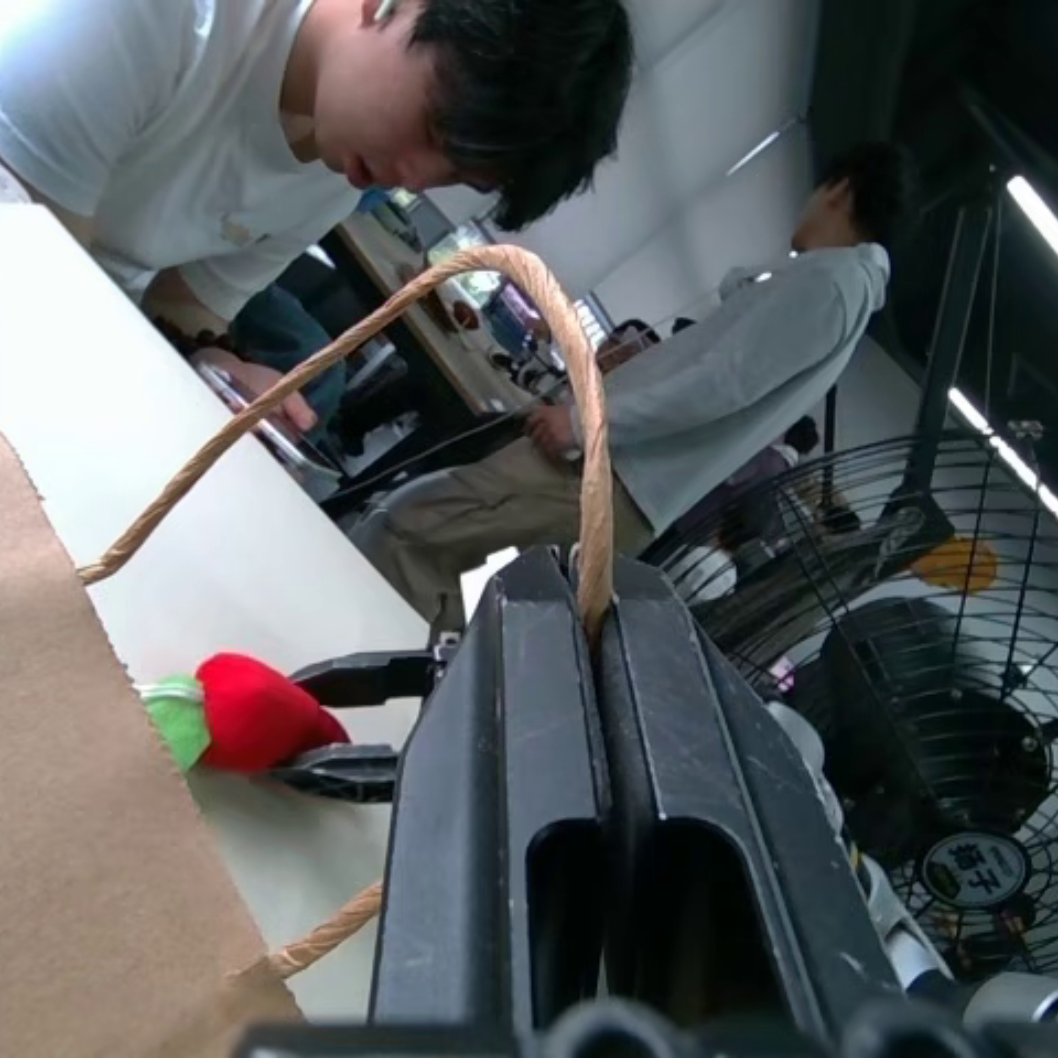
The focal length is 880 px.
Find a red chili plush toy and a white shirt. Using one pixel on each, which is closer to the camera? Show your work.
Red chili plush toy: at (228, 717), depth ≈ 32.7 cm
White shirt: at (131, 109), depth ≈ 69.4 cm
Depths: 32.7 < 69.4
Closer to the camera: red chili plush toy
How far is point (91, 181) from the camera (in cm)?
69.9
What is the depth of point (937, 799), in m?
0.574
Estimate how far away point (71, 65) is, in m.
0.629
